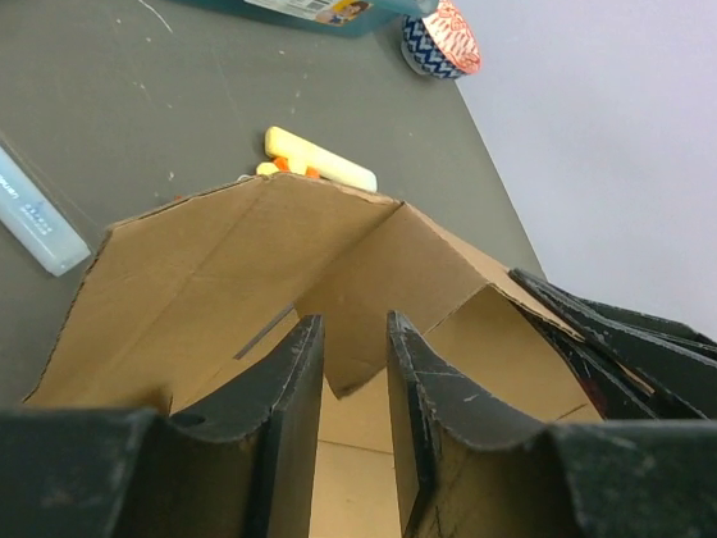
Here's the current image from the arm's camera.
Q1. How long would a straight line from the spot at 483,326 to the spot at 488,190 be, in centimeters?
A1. 45 centimeters

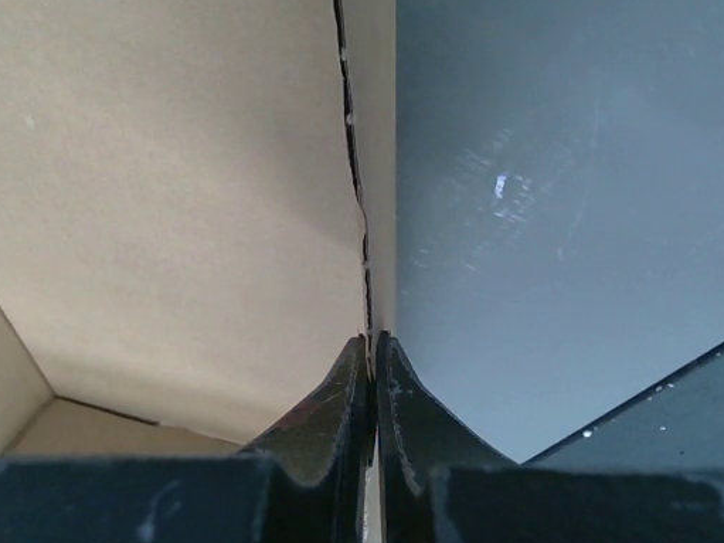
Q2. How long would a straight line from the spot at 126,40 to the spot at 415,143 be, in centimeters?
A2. 9 centimeters

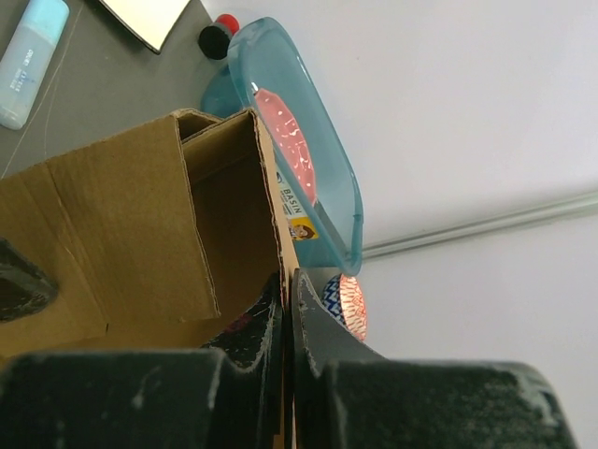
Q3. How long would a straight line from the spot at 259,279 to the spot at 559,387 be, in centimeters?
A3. 56 centimeters

